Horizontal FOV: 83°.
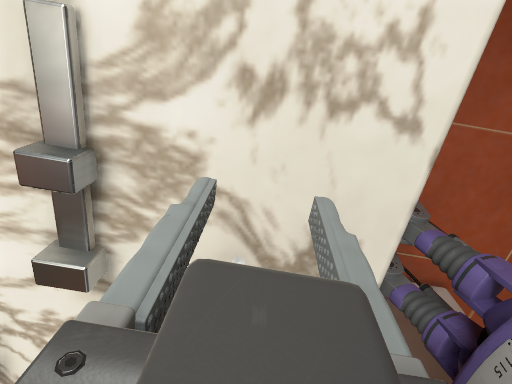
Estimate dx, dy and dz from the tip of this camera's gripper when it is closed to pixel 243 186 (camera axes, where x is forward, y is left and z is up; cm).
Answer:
(7.9, 1.5, 0.9)

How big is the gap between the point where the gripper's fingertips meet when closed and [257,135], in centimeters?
7.8

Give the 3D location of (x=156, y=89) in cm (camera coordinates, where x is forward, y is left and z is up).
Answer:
(21.9, 7.6, 7.8)

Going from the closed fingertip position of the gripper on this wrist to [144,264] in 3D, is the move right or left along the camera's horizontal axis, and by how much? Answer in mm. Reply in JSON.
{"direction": "left", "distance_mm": 40}

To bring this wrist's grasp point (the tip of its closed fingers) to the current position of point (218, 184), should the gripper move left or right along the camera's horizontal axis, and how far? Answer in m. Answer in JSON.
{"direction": "left", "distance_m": 0.037}

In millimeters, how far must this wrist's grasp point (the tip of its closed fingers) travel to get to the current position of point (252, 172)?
77

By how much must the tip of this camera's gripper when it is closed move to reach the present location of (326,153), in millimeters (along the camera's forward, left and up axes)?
(63, -52, 36)

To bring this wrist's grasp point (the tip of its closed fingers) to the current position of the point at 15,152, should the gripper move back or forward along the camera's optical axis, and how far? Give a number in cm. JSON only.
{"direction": "forward", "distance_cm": 4.2}

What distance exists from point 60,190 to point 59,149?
0.105ft

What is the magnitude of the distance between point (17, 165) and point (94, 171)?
0.165 ft

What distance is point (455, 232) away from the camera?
1.272 meters

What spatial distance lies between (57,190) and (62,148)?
3.3 cm

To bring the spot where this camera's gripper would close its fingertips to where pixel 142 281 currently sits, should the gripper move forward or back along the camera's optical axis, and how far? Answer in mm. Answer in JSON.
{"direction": "back", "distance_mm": 84}

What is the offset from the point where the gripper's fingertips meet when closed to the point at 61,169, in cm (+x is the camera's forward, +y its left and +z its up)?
(4.5, 14.8, 2.1)

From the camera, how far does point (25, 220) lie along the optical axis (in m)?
0.275

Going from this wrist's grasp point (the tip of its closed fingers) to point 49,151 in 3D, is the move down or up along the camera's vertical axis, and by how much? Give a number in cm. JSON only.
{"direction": "up", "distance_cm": 3.5}

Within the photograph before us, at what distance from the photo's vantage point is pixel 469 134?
1099 mm

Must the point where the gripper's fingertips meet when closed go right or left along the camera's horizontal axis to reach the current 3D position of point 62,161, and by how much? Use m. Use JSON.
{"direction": "left", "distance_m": 0.146}

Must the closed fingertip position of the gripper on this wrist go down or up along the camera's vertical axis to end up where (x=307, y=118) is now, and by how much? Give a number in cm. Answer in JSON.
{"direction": "up", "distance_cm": 6.1}

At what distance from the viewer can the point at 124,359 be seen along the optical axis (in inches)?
2.11
